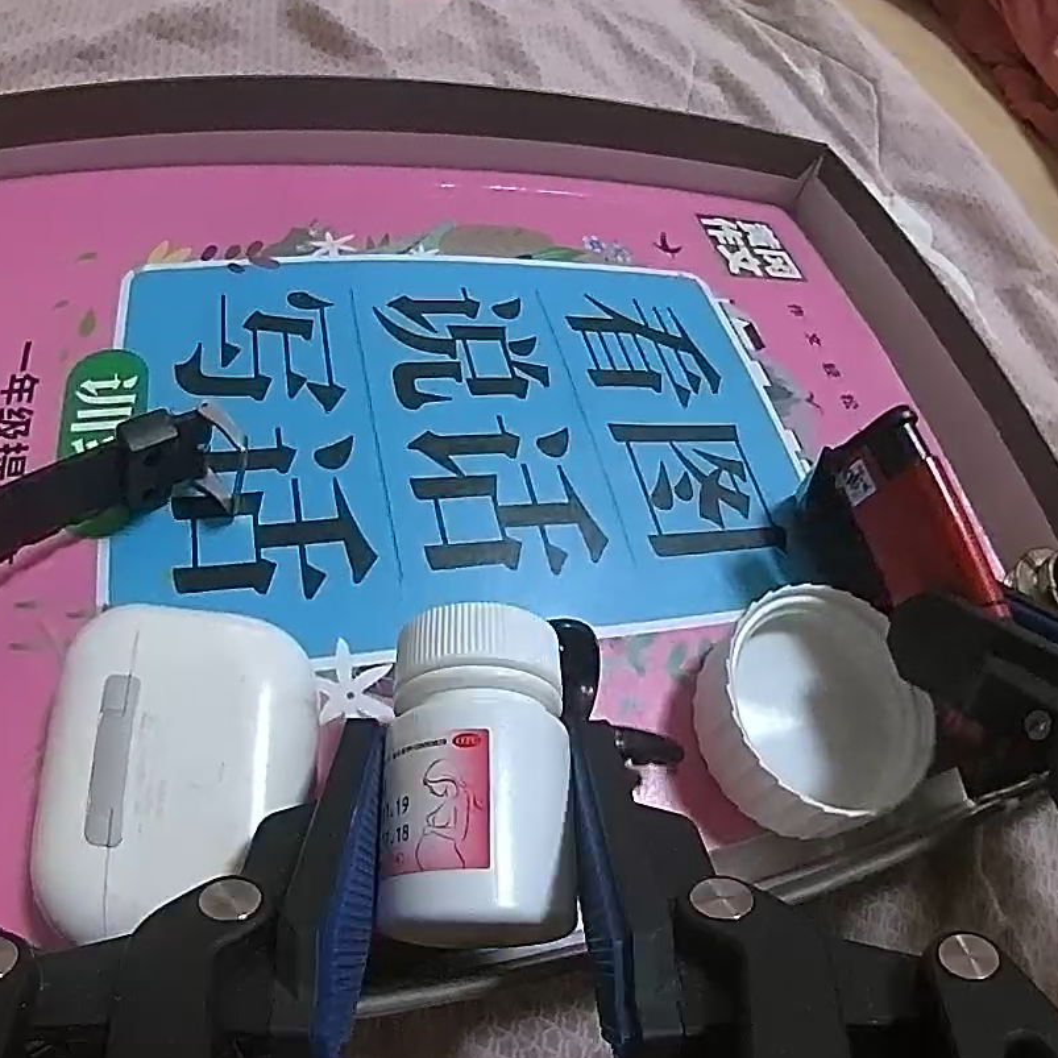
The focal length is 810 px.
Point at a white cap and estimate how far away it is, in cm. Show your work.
Location: (465, 633)
Opposite edges: (397, 648), (559, 644)
Span in pixels = √((559 - 397)² + (648 - 644)²) = 162 px
Real span ≈ 2.4 cm
Distance from the camera = focal length · real span / span in pixels = 810 · 2.4 / 162 = 12.0 cm
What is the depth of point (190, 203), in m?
0.207
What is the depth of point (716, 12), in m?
0.389
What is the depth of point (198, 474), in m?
0.153
